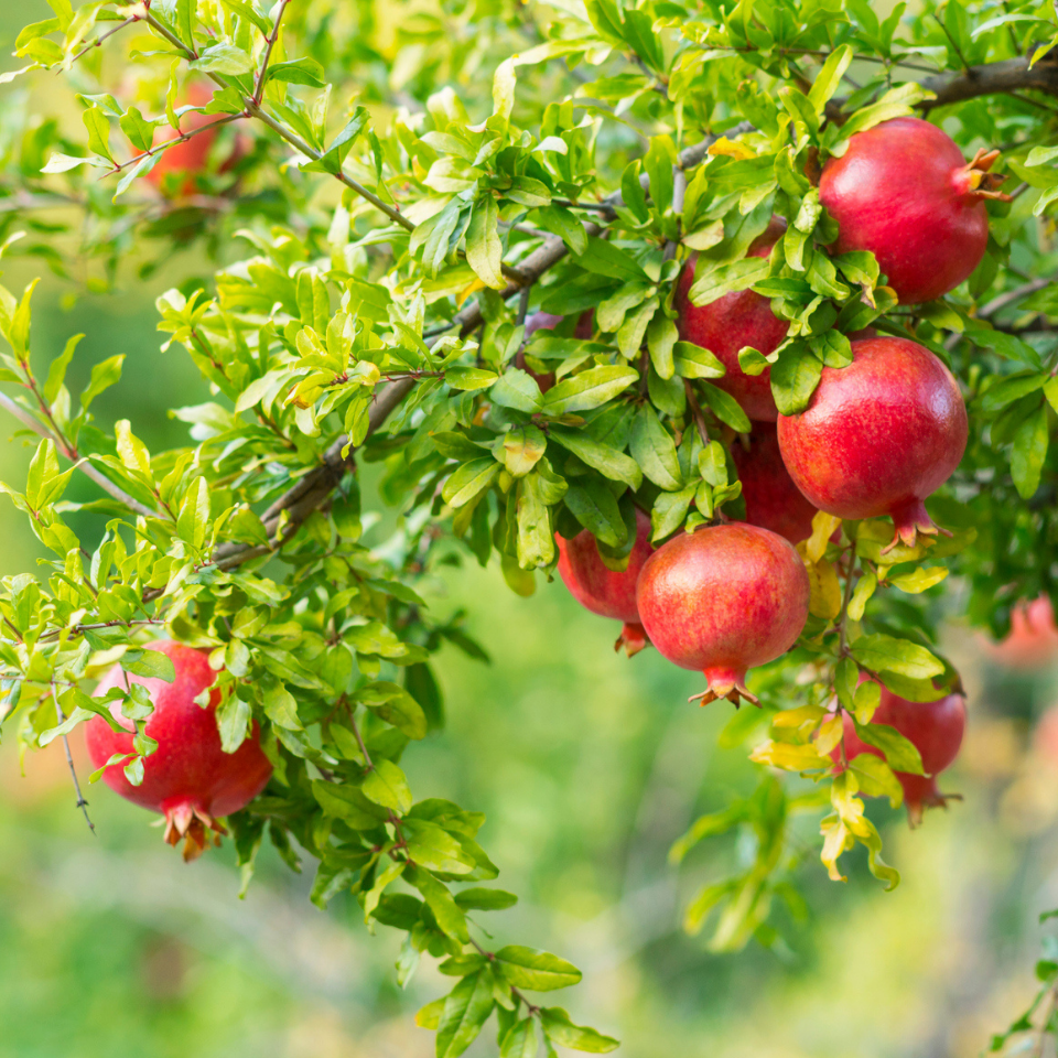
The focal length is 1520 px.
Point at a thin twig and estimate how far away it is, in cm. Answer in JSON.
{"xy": [71, 763], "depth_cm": 70.4}
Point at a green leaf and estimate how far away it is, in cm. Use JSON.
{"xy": [1029, 452], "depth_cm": 80.2}
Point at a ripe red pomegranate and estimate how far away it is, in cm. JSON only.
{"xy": [180, 752], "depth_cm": 77.6}
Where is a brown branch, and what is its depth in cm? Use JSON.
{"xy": [396, 391], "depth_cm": 76.5}
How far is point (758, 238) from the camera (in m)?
0.755
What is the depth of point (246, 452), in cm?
82.0
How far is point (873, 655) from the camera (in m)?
0.771
